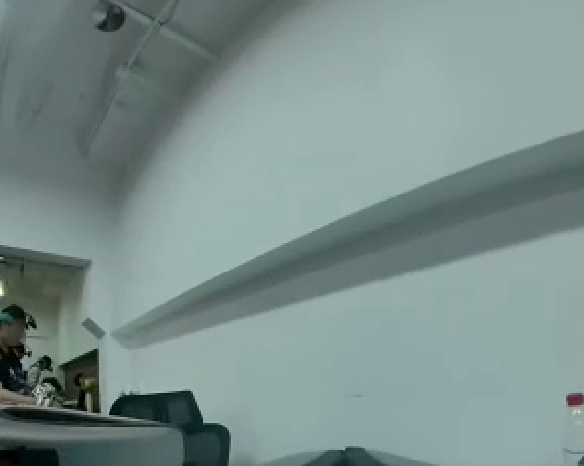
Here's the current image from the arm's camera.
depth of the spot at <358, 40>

approx. 1040 mm

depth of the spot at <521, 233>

approx. 616 mm

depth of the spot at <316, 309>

approx. 1025 mm

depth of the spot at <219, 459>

approx. 893 mm

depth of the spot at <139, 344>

approx. 2334 mm

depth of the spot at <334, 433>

approx. 826 mm

